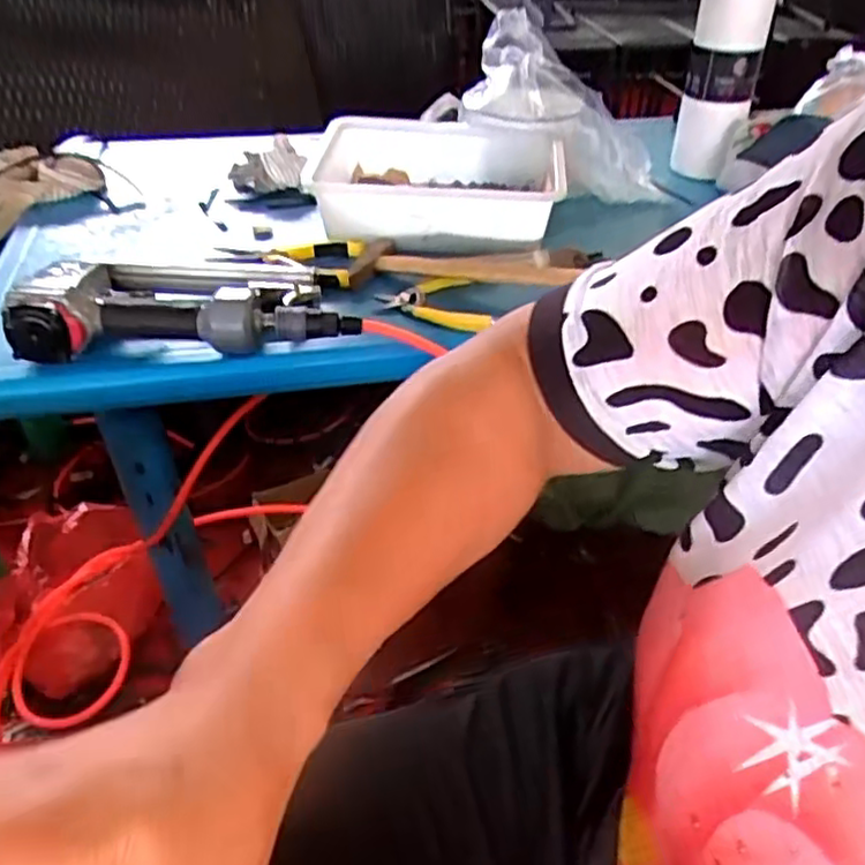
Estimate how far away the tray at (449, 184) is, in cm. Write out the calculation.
Edge pixels: (301, 179), (566, 194)
Actual size ≈ 30.2 cm
Size in the image = sqrt((566 - 301)^2 + (194 - 179)^2) = 265 px
Focal length ≈ 760 px
Depth = focal length * actual size / size in the image = 760 * 30.2 / 265 = 86.6 cm
